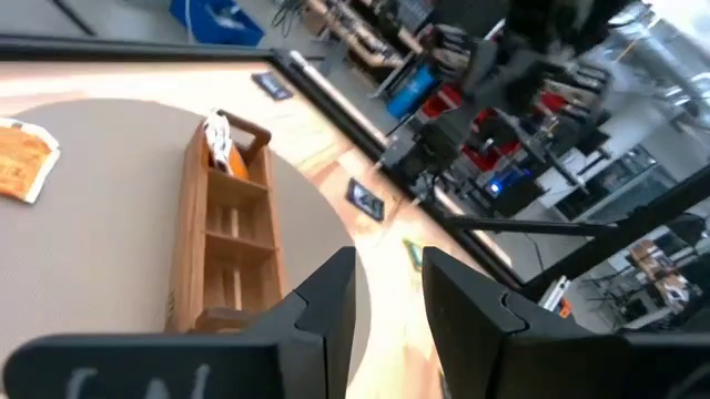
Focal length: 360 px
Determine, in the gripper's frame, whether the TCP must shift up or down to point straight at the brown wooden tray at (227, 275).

Down

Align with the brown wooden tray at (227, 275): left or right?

Left

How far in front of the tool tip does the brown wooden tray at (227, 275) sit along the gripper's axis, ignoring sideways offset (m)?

0.175 m

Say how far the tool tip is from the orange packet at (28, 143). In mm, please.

324 mm

